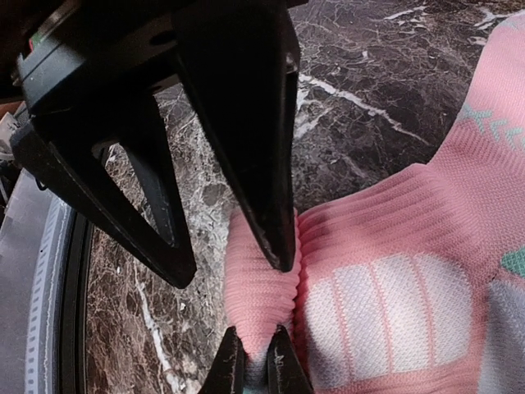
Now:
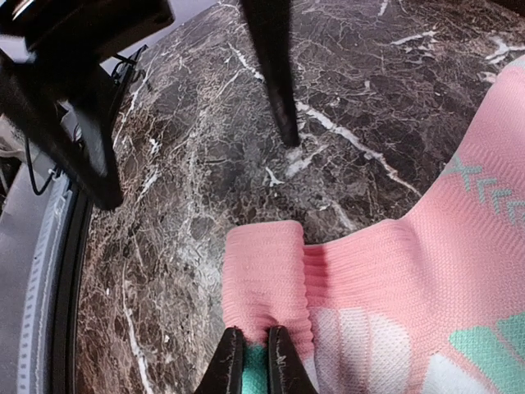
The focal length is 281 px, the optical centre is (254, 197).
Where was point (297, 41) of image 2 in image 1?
[294, 24]
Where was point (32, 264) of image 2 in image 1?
[38, 259]
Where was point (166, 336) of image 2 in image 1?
[182, 304]
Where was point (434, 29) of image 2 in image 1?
[424, 4]
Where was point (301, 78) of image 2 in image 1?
[301, 54]
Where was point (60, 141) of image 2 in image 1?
moved
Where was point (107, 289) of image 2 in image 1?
[117, 267]
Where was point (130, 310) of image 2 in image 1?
[143, 284]
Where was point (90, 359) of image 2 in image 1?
[101, 341]
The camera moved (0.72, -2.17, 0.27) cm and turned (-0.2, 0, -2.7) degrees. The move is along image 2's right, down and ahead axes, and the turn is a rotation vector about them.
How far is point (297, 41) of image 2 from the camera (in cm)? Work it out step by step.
In image 1: (294, 24)
Lens distortion: too large to triangulate
Depth by eye ≈ 22.8 cm
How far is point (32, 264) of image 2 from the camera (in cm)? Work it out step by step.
In image 1: (38, 259)
Lens distortion: too large to triangulate
Depth by eye ≈ 25.6 cm
